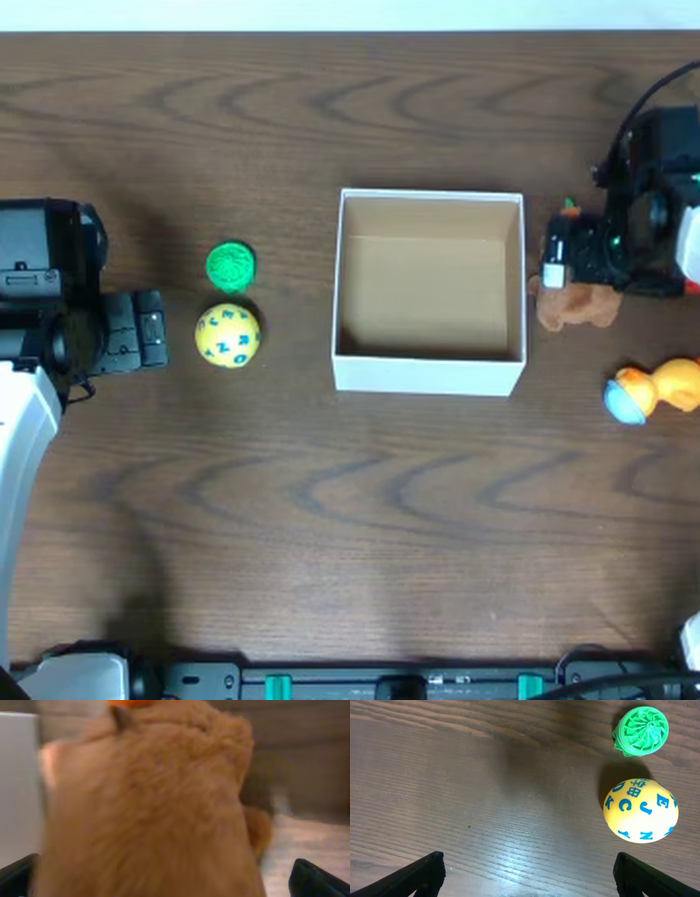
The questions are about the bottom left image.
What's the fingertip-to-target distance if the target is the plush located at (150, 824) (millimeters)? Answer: 24mm
